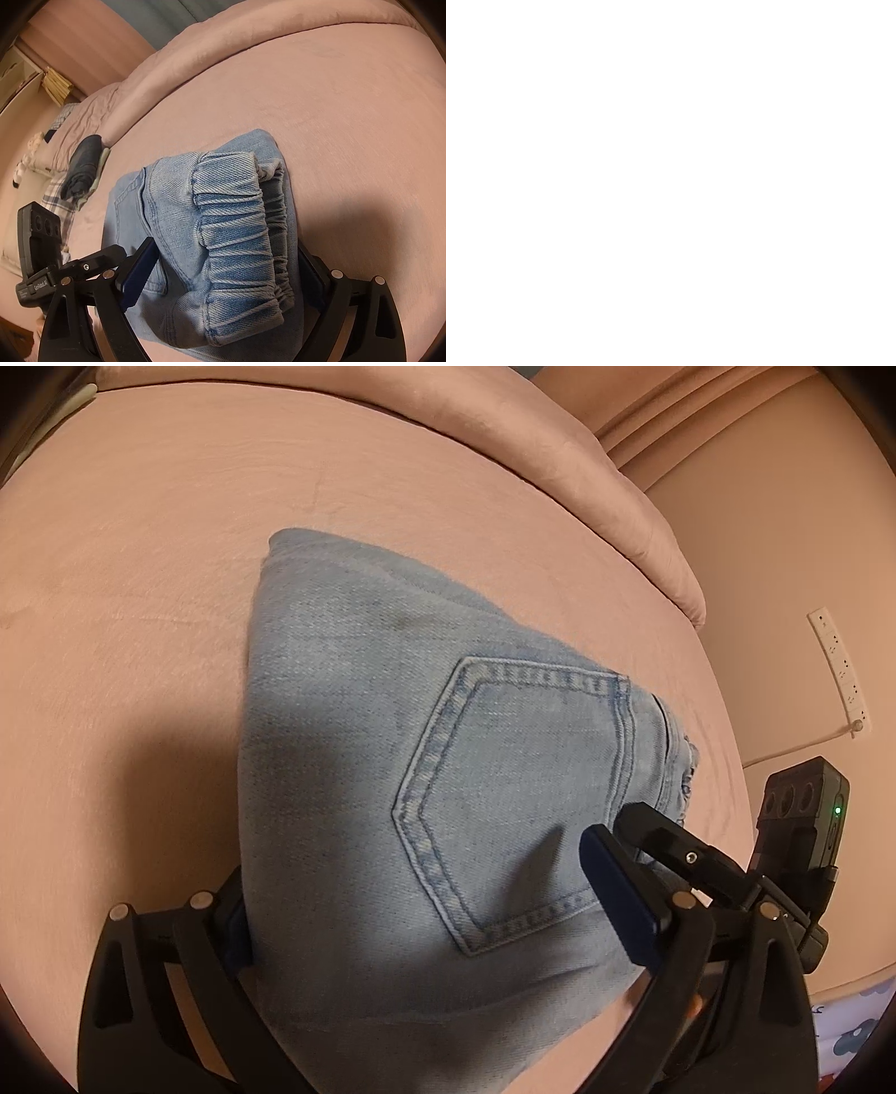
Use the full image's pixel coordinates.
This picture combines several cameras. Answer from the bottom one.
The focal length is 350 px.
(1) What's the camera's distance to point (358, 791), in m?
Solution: 0.097 m.
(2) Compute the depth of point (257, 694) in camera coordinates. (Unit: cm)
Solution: 8.9 cm.
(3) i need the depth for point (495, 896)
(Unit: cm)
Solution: 11.2 cm.
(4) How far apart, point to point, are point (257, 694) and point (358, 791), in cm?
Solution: 4.1 cm.
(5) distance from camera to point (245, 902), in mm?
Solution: 71 mm.
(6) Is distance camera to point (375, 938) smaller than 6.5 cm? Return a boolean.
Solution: False
